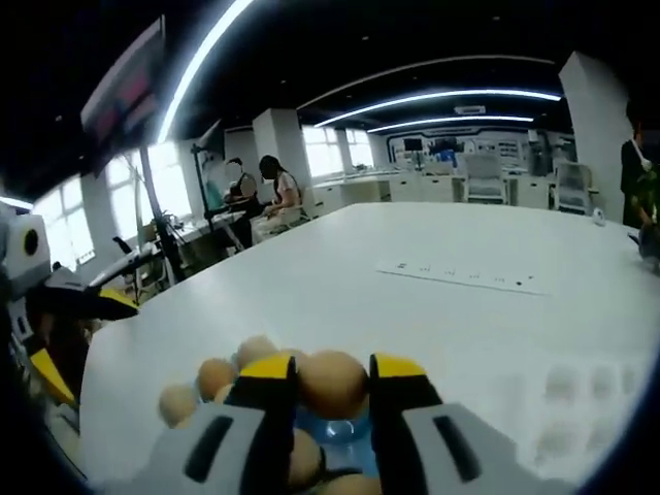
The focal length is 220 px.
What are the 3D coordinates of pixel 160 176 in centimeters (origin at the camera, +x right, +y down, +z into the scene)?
(-340.1, -154.7, 304.3)

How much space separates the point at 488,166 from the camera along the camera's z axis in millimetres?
1637

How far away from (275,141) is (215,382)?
4.28 meters

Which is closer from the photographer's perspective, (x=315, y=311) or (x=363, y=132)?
(x=315, y=311)

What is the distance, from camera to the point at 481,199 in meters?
1.81

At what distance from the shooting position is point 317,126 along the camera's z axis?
5032mm

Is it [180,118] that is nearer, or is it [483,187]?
[483,187]

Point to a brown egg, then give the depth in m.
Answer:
(332, 384), 0.089 m

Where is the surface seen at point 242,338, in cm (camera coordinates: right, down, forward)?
(-11.7, 10.8, 24.9)

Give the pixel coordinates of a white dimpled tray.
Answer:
(578,397)

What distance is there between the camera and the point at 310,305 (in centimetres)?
29.9

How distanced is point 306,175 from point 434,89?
3482 millimetres

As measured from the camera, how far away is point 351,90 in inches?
135.30

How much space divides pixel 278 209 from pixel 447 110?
5.74m

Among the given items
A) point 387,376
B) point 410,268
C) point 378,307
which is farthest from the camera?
point 410,268

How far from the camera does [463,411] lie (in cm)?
4.7

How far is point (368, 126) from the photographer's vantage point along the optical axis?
5540 mm

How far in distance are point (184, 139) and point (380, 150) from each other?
17.288 feet

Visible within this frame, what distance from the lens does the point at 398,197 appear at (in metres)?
2.45
